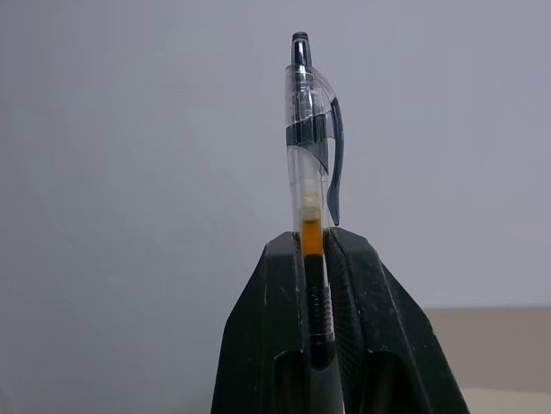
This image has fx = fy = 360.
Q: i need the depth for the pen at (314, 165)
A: The depth of the pen at (314, 165) is 10.3 cm.
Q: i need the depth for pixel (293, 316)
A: The depth of pixel (293, 316) is 6.4 cm.
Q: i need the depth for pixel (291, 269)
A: The depth of pixel (291, 269) is 7.5 cm.
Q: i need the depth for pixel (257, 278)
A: The depth of pixel (257, 278) is 7.5 cm.
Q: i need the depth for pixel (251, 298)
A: The depth of pixel (251, 298) is 7.0 cm.
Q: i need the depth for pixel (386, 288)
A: The depth of pixel (386, 288) is 7.0 cm.
